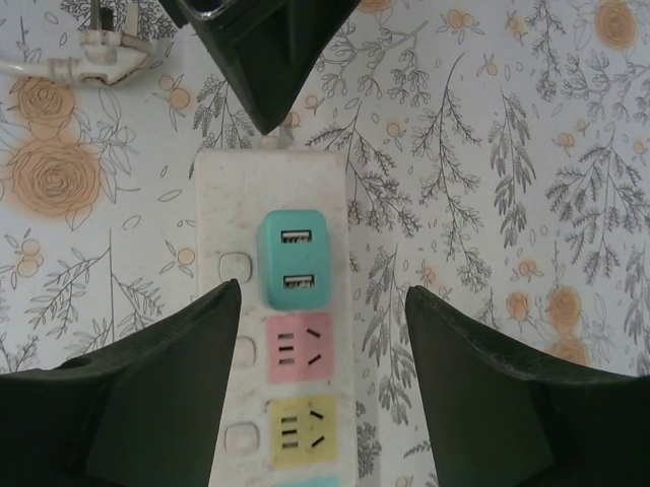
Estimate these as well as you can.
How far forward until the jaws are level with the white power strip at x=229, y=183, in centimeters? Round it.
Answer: about 7 cm
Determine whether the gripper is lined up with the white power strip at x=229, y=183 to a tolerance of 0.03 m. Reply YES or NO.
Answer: NO
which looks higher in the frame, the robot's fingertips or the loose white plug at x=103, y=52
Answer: the loose white plug at x=103, y=52
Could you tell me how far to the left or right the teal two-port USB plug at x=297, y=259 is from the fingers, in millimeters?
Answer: left: 10 mm
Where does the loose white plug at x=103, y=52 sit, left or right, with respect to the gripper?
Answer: left
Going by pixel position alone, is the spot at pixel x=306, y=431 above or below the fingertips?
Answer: below
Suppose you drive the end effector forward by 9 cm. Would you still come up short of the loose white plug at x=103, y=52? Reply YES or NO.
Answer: YES
